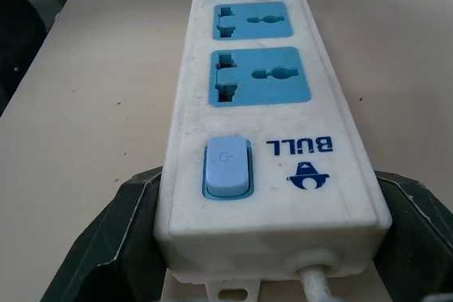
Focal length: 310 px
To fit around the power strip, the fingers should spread 5.8 cm.
